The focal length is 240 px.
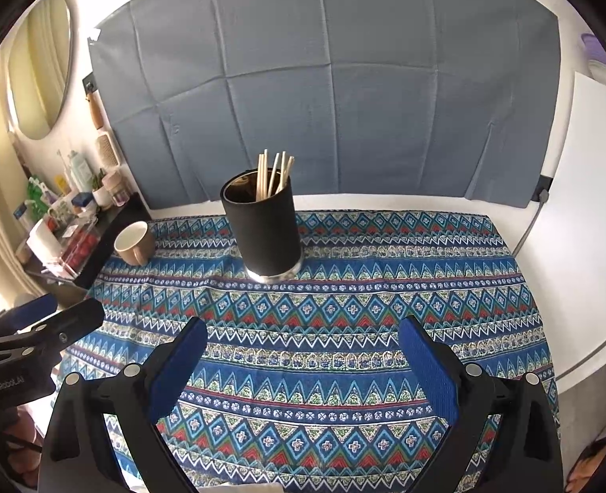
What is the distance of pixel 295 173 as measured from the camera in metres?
0.538

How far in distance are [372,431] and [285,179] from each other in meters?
0.356

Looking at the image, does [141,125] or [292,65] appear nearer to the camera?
[292,65]

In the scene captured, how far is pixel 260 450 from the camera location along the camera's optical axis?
0.223 m

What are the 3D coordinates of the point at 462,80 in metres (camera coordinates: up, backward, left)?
(0.334, -0.323, -0.322)

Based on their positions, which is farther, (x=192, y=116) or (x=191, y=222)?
(x=191, y=222)

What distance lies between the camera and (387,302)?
36.4 cm

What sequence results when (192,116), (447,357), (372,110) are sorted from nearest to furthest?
(447,357)
(372,110)
(192,116)

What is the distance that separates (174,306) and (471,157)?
0.704 metres

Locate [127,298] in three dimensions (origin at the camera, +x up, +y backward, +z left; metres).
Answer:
(-0.109, -0.411, 0.374)

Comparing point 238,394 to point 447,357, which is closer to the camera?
point 447,357

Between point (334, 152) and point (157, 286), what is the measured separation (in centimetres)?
46.6

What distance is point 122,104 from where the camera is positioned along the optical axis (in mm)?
407

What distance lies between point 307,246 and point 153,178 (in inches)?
18.88

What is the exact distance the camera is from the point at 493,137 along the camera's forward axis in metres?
0.388

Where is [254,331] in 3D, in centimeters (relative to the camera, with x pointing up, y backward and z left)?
(-12.9, -35.0, 7.4)

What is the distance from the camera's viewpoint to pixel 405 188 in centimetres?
53.5

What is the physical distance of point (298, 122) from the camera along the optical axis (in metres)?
0.448

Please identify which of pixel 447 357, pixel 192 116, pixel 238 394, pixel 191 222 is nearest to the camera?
pixel 447 357

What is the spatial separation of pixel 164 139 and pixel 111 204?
0.289 m

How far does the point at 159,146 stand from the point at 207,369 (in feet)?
1.720

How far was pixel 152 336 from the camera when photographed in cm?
34.8

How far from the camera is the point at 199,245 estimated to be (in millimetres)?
505
